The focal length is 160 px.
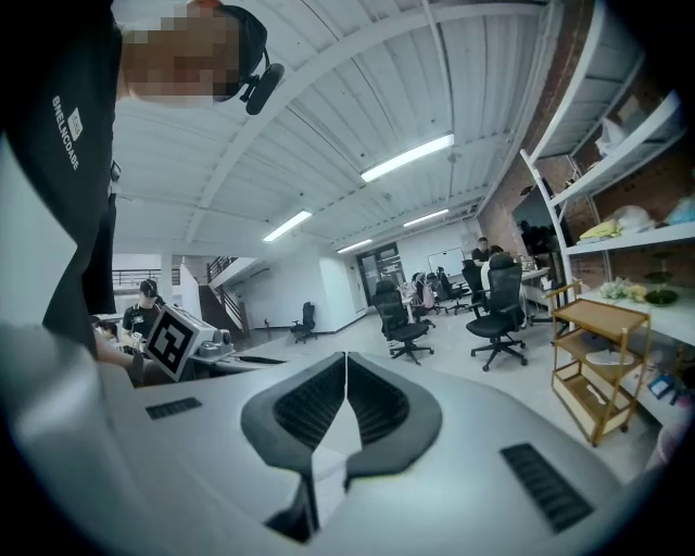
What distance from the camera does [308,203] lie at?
280.4 cm

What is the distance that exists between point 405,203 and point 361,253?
2108 mm

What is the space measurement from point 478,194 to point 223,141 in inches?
195.19

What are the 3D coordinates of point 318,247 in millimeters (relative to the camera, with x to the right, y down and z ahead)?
(-915, -765, 4753)

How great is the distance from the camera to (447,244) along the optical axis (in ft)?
14.07

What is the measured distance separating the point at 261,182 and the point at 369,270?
3.74 metres

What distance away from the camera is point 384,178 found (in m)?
2.53

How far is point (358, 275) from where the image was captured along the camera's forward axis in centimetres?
531.4

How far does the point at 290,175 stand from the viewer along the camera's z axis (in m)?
2.00

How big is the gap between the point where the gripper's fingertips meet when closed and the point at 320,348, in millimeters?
3733

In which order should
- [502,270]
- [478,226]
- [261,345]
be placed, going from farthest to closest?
[478,226] → [261,345] → [502,270]

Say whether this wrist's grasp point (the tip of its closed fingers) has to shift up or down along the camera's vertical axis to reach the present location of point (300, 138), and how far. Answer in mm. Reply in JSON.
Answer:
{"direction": "up", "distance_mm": 1541}

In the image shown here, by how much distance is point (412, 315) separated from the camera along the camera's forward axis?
2662mm

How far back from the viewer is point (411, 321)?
2601mm

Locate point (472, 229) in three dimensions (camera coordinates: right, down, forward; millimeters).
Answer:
(3583, -1258, 4034)

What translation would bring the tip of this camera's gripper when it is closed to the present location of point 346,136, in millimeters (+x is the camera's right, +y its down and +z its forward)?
(-25, -1647, 1479)

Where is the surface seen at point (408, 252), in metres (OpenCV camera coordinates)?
(1.738, -0.601, 4.640)

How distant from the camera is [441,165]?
231.3 centimetres

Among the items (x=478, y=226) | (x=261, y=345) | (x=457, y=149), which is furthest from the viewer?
(x=478, y=226)

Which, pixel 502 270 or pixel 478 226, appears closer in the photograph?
pixel 502 270

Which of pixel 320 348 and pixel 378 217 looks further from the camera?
pixel 378 217

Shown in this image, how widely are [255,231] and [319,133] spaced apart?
252.8 centimetres

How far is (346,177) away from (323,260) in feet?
9.12

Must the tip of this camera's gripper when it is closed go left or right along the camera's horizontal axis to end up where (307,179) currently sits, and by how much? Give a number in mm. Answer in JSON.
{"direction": "left", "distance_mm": 609}

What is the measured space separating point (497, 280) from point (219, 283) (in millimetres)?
7069

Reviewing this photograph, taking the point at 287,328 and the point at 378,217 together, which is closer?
the point at 378,217

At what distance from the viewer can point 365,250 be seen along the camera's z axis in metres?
5.04
